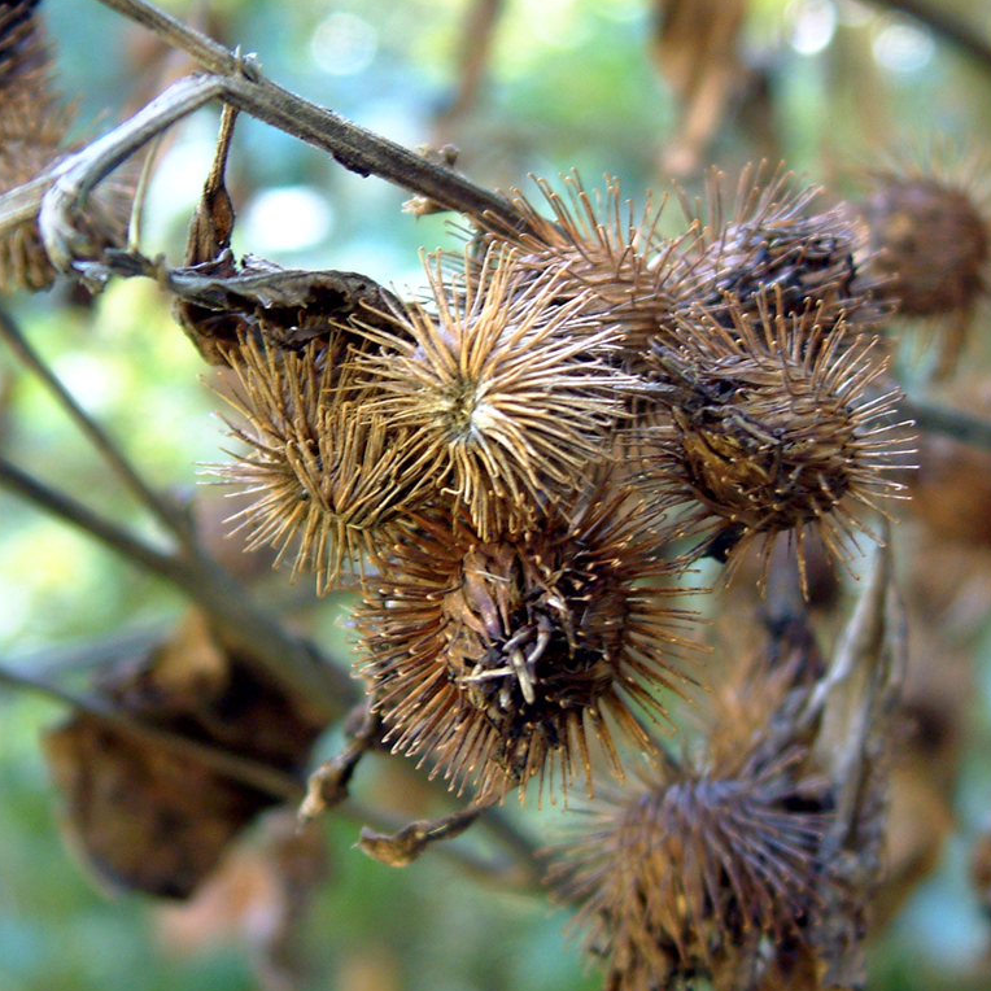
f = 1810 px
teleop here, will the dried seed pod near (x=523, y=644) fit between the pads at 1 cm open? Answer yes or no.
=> no
